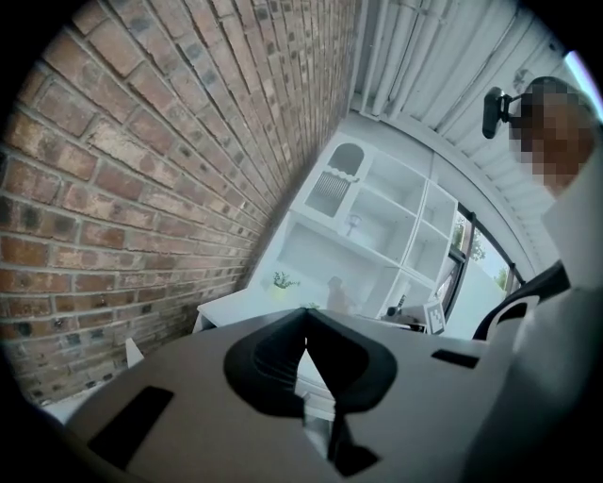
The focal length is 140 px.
Input: Which of the point at (314,373) or the point at (408,158) is the shorter distance from the camera?
Output: The point at (314,373)
Input: Which of the point at (187,165) or the point at (400,186) is the shorter distance from the camera?
Output: The point at (187,165)
Input: Which of the point at (183,278) or the point at (299,271) is the shorter distance from the camera?
Output: The point at (183,278)
Input: how far away is the point at (314,373) from the point at (351,282)
[cm]
Output: 66.8 cm
Input: Looking at this photo, what's the depth of the point at (351,282)? [cm]
Output: 94.3 cm
Input: How far does the point at (187,165) sit from the point at (408,158)? [cm]
Output: 172.2 cm
